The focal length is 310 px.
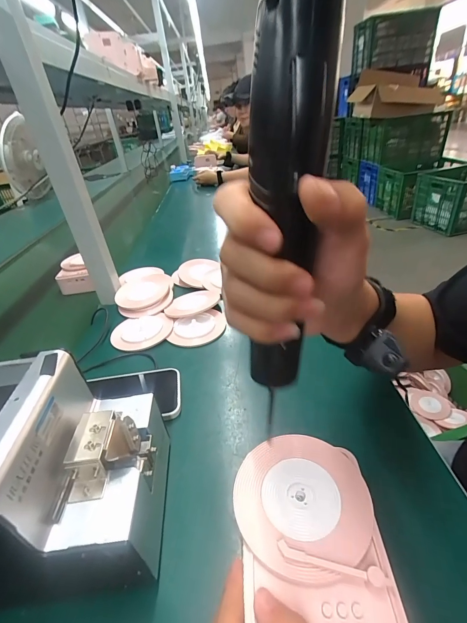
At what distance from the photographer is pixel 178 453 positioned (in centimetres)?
33.1

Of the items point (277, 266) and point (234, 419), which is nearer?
point (277, 266)

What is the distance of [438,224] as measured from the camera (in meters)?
2.147

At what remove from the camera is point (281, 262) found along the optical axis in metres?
0.158

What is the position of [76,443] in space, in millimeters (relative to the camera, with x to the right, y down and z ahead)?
(-122, 103, 239)

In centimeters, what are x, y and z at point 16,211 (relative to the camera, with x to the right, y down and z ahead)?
(-103.6, -47.5, 145.9)

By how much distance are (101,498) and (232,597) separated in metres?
0.107

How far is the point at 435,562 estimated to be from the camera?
9.49 inches

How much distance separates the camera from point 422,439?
1.030ft

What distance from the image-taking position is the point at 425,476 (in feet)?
0.958

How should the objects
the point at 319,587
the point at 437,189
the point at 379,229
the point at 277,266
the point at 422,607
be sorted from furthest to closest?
the point at 379,229
the point at 437,189
the point at 422,607
the point at 319,587
the point at 277,266

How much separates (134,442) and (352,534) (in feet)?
0.579

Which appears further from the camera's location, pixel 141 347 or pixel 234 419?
pixel 141 347

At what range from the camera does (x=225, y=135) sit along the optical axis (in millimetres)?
2393

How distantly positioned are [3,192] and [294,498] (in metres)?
2.199

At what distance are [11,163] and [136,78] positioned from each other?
2.517ft

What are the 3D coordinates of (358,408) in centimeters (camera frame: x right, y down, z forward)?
(14.3, 11.1, 35.1)

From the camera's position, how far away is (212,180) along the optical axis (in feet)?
4.411

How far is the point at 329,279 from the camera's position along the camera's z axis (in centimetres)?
17.6

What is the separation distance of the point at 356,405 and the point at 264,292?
25.4cm

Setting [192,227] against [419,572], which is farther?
[192,227]

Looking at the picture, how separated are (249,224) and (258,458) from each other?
206 millimetres

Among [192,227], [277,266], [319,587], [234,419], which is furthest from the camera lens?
[192,227]
